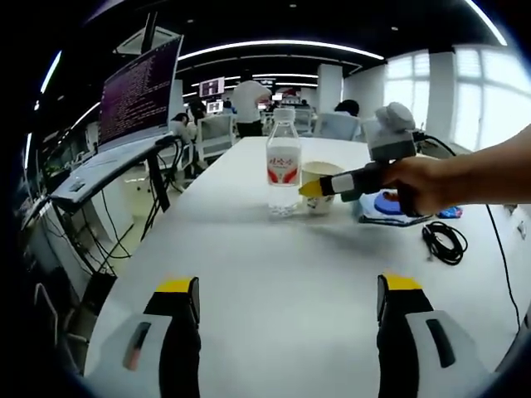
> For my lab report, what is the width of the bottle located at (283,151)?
4.8 centimetres, roughly.
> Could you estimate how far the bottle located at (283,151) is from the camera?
Looks like 24.5 centimetres.
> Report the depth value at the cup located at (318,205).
It's 29.5 centimetres away.
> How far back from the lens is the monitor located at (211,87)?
The monitor located at (211,87) sits about 251.8 centimetres away.
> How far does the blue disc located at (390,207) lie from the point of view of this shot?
That's 31.3 centimetres.
